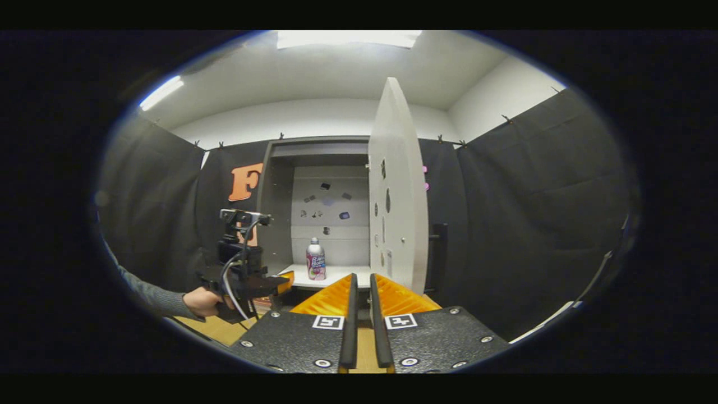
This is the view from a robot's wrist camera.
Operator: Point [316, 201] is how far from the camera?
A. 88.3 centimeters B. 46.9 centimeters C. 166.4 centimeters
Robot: A. 88.3 centimeters
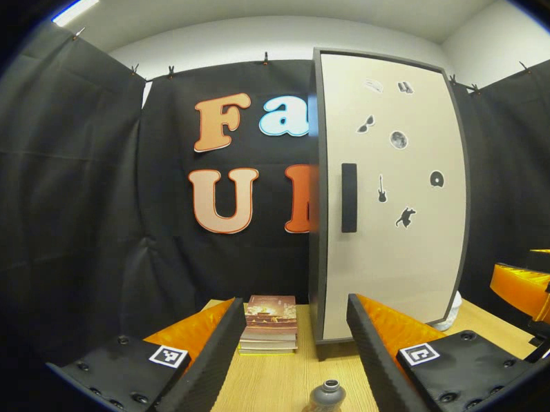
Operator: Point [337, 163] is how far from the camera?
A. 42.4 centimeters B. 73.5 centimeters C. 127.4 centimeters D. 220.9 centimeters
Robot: A. 42.4 centimeters
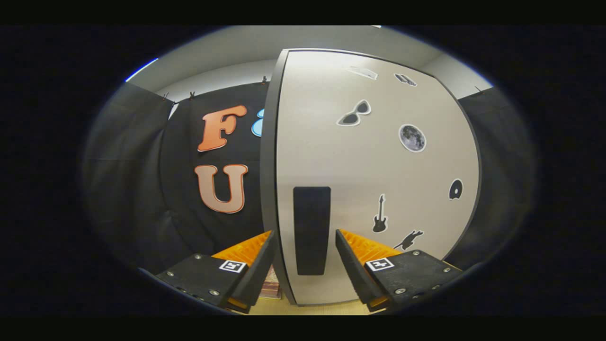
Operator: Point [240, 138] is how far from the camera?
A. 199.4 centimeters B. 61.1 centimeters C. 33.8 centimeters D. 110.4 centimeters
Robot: B. 61.1 centimeters
